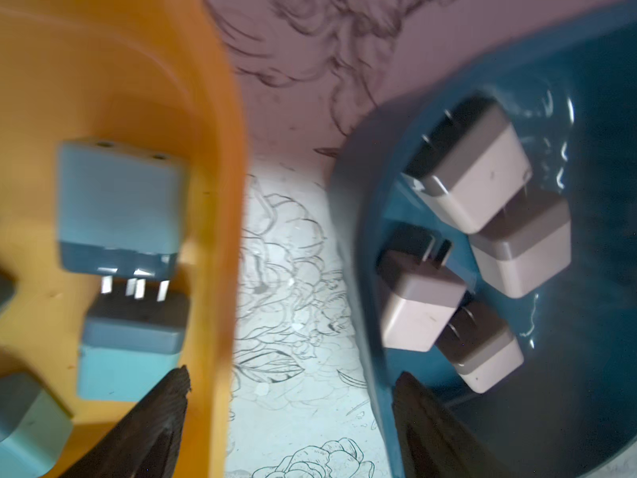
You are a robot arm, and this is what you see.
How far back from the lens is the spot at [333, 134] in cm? Approx. 12.9 cm
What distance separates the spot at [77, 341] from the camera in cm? Approx. 13.1 cm
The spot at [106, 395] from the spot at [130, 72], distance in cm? Approx. 13.3 cm
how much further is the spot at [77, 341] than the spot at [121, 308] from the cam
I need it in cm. Approx. 2.3 cm
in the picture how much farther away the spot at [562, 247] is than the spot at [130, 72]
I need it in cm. Approx. 6.2 cm
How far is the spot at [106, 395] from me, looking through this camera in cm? Approx. 11.6 cm
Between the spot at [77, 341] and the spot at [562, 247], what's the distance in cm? Approx. 26.6 cm
